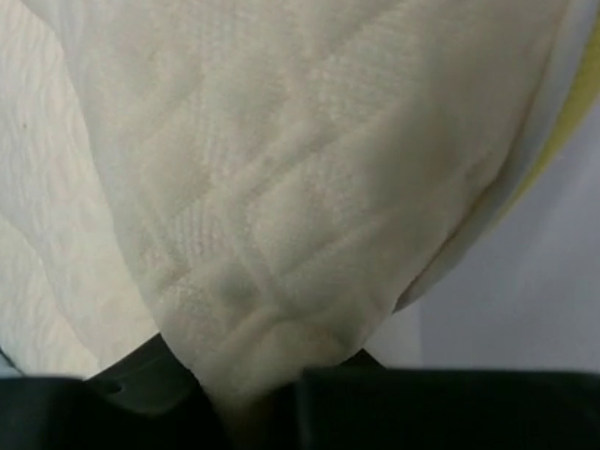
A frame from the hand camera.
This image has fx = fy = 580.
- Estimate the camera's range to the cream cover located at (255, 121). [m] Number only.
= 0.081
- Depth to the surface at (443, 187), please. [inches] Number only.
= 3.3
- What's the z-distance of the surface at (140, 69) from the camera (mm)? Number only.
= 93
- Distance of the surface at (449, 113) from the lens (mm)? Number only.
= 77
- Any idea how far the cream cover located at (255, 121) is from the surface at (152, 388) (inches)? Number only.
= 1.5
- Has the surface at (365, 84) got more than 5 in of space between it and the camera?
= no
